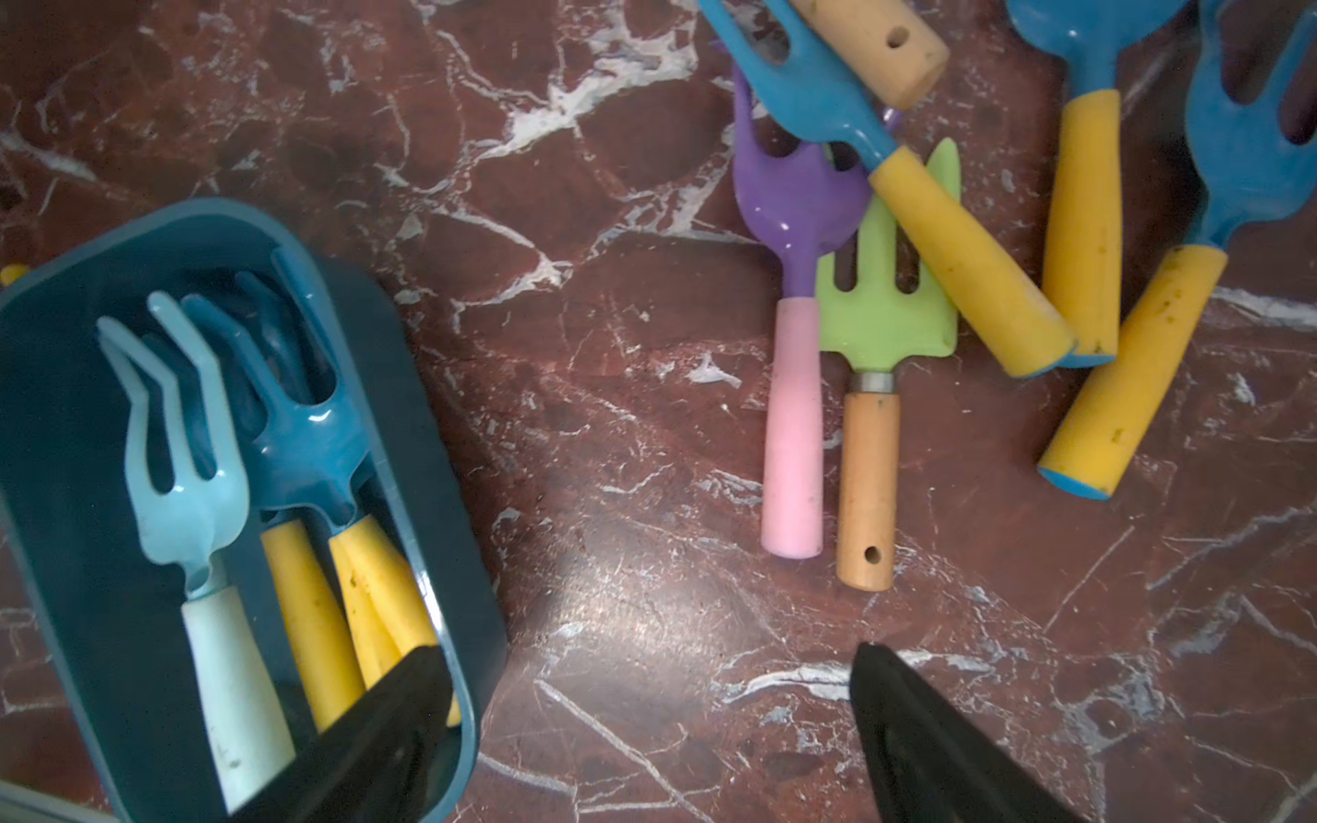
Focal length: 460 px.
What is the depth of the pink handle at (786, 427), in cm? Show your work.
True size ≈ 2.3 cm
Opposite edges: (767, 427), (821, 428)
Size in pixels = sqrt((821 - 767)^2 + (428 - 427)^2) = 54 px
Distance from the camera = focal length * true size / size in pixels = 460 * 2.3 / 54 = 19.6 cm
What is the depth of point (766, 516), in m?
0.204
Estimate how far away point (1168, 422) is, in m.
0.210
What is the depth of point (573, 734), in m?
0.244
